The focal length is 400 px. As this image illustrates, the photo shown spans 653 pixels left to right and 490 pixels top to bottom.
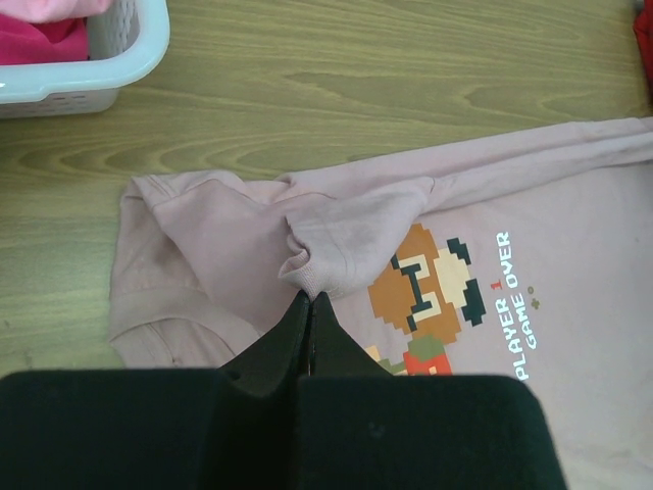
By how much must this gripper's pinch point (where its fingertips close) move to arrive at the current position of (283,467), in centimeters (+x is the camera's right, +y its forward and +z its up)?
(-0.1, -8.6, -1.6)

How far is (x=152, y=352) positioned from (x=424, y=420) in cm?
27.8

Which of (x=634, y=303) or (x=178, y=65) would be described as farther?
(x=634, y=303)

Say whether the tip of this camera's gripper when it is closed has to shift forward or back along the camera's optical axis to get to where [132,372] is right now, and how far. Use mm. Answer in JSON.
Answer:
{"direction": "back", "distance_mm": 116}

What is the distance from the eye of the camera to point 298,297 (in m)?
0.137

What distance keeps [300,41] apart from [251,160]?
12.4 centimetres

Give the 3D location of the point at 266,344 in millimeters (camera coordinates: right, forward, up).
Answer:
(-15, 94, -22)

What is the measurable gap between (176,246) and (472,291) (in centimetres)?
26.0

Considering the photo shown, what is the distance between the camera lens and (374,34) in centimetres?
38.1

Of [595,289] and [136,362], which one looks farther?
[595,289]

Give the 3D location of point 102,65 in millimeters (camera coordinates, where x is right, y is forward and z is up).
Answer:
(-109, 190, 89)

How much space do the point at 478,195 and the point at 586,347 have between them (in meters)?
0.198

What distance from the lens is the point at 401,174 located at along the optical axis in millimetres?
358

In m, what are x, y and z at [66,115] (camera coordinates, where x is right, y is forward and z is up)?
(-0.185, 0.278, 0.094)

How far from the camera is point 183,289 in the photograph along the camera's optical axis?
0.913ft

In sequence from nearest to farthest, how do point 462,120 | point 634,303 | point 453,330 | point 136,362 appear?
1. point 136,362
2. point 453,330
3. point 462,120
4. point 634,303

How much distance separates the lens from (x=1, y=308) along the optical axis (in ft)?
0.810

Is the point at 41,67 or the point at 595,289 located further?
the point at 595,289

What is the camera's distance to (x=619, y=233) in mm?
454

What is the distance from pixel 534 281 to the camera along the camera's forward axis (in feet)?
1.303

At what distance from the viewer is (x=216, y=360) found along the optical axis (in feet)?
0.925

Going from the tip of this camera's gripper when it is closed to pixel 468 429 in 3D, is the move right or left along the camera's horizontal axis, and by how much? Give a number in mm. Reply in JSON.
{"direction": "right", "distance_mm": 17}

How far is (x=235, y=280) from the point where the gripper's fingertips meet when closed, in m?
0.116

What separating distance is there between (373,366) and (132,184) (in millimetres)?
261

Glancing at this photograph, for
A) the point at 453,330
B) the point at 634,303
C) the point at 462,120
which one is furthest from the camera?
the point at 634,303

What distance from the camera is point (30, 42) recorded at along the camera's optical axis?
0.623 feet

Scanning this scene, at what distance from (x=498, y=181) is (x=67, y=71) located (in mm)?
351
